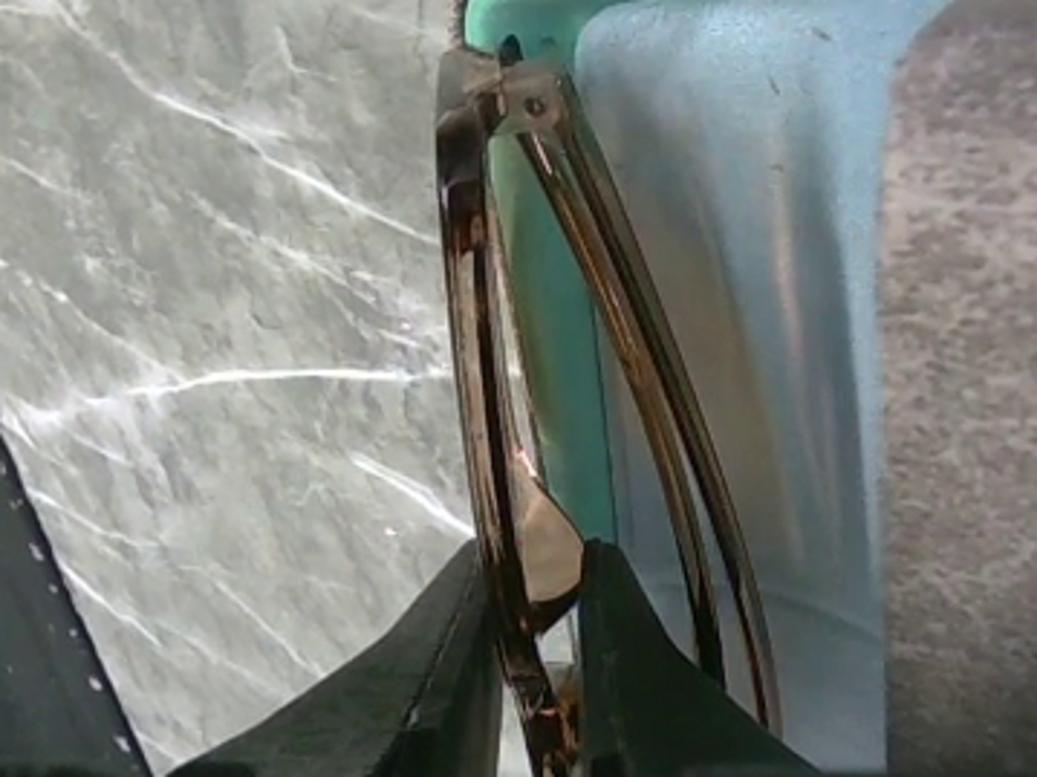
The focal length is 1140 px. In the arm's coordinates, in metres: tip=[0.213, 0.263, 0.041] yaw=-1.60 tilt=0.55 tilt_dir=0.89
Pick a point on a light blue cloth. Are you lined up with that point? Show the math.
Light blue cloth: at (738, 105)
Going straight down, the gripper lands at: (581, 517)
Offset right in the picture ≈ 0.012 m
Offset up in the picture ≈ 0.054 m
Picture right, in the arm's axes = (cos(yaw), sin(yaw)) = (cos(-1.60), sin(-1.60)) = (-0.029, -1.000)
Picture up, in the arm's axes = (-sin(yaw), cos(yaw)) = (1.000, -0.029)
Move = offset right * picture right + offset up * picture up = 0.012 * (-0.029, -1.000) + 0.054 * (1.000, -0.029) = (0.054, -0.014) m
New position = tip + move = (0.213, 0.263) + (0.054, -0.014) = (0.267, 0.249) m
Distance to move = sqrt(0.054^2 + (-0.014)^2) = 0.056 m
Lined up (within 0.02 m)? 0.056 >= 0.02, so no
